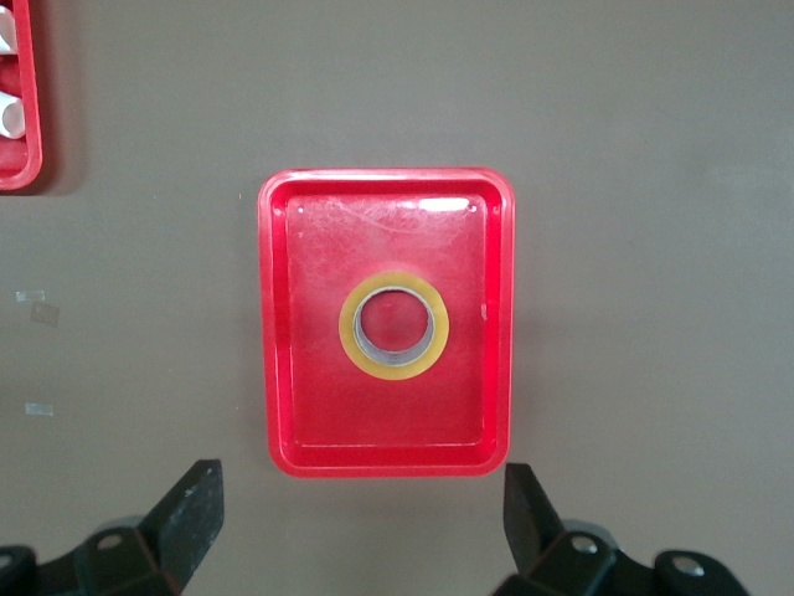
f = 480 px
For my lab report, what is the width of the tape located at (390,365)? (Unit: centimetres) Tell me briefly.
The physical width of the tape located at (390,365) comes out to 11.1cm.
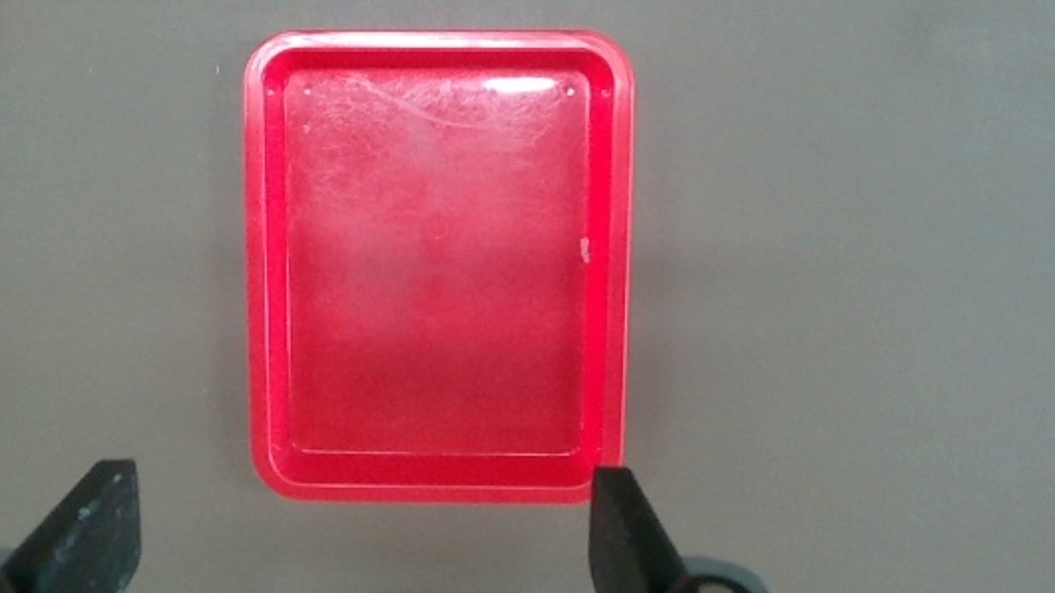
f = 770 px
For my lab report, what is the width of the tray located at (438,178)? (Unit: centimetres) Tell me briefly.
The physical width of the tray located at (438,178) comes out to 26.3cm.
